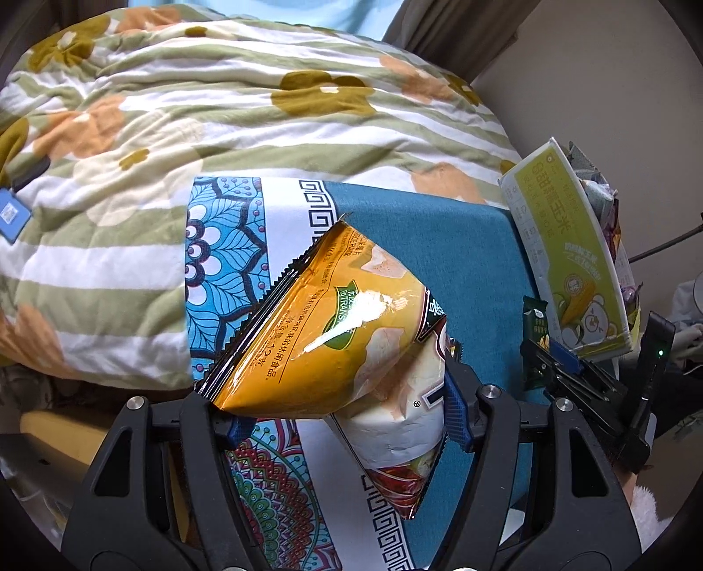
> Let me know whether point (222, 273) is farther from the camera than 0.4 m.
No.
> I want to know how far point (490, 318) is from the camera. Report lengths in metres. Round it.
0.26 m.
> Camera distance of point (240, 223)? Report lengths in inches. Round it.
8 in.
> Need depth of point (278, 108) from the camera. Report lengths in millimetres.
476 mm.
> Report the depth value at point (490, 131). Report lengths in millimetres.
815 mm.
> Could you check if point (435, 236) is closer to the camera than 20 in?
Yes.
